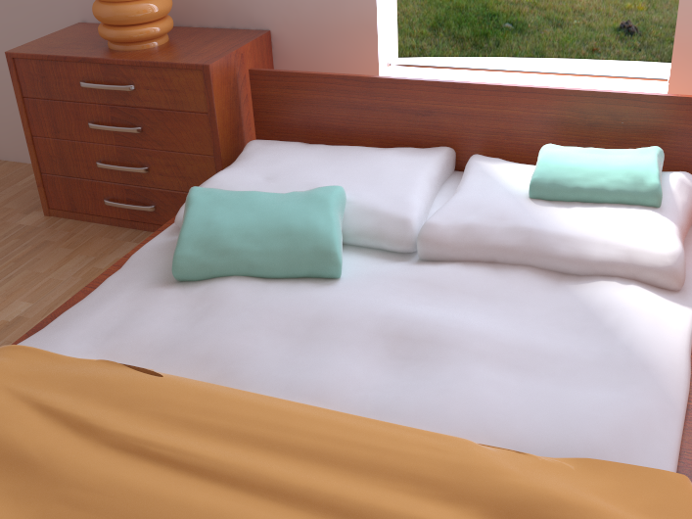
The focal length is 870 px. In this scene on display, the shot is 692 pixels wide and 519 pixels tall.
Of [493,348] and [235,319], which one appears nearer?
[493,348]

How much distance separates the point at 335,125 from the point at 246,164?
378 millimetres

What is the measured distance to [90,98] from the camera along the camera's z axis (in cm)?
287

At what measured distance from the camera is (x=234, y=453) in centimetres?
149

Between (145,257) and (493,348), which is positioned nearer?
(493,348)

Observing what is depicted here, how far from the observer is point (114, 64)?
2761mm

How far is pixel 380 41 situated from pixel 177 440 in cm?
172

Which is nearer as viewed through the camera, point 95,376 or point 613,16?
point 95,376

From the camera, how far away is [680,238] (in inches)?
79.3

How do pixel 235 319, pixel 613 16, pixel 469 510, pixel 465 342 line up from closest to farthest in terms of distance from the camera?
pixel 469 510, pixel 465 342, pixel 235 319, pixel 613 16

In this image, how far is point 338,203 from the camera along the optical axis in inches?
86.3

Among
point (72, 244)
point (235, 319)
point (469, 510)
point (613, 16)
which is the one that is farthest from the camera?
point (613, 16)

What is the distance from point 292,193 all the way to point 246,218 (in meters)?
0.17

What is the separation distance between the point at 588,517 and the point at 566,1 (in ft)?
12.3

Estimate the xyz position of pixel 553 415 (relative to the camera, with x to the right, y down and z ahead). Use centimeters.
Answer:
(38, 28, 159)

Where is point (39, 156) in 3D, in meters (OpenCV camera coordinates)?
(-1.10, -0.37, 3.09)

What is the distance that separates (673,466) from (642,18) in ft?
11.5

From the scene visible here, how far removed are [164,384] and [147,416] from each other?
9 centimetres

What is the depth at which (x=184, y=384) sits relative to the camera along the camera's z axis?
66.0 inches

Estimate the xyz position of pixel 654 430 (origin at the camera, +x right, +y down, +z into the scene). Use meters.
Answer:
(0.54, 0.30, 1.54)

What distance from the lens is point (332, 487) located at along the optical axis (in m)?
1.40

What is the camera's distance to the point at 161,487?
4.68ft

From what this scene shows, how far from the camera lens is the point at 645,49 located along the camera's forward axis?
453 centimetres
